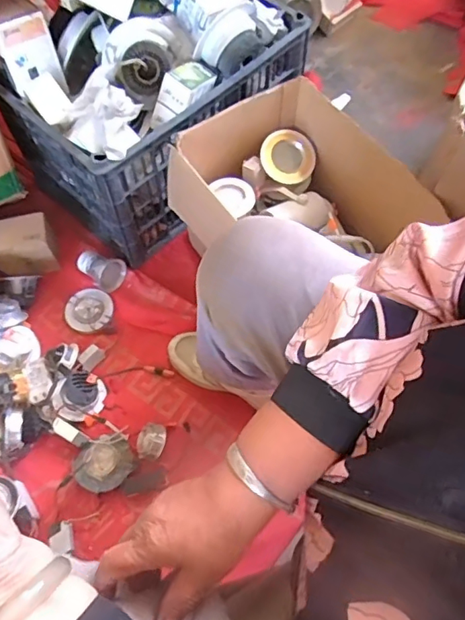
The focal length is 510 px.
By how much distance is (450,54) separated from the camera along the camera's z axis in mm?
1255

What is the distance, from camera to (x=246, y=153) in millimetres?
934

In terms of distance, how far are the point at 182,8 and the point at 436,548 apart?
2.954 feet

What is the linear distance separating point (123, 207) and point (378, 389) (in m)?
0.633

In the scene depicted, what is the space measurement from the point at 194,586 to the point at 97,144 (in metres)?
0.646

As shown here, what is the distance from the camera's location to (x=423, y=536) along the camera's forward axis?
25.3 centimetres

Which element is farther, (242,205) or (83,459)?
(242,205)

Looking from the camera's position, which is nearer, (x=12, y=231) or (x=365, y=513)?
(x=365, y=513)

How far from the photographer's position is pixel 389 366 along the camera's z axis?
347 mm

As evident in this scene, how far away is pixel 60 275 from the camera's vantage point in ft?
3.281

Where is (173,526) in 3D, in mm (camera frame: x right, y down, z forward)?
(-42, 149, 348)

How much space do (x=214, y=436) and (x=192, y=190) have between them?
0.398 meters

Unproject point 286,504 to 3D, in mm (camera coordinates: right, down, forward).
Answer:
(37, 135, 357)

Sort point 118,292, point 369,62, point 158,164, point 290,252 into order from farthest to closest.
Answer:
point 369,62 → point 118,292 → point 158,164 → point 290,252

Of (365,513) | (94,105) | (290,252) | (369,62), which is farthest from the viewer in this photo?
(369,62)

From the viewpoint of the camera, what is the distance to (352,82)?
4.094ft

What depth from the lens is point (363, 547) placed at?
0.284 meters

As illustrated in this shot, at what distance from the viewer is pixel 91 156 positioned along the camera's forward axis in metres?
0.780

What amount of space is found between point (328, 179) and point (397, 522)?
76.7cm

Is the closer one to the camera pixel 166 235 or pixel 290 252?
pixel 290 252

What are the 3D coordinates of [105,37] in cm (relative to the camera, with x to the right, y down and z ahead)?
(-21.6, -45.9, 85.9)

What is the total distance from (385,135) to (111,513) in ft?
3.282

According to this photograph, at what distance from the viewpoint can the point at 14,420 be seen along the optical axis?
81.3 cm
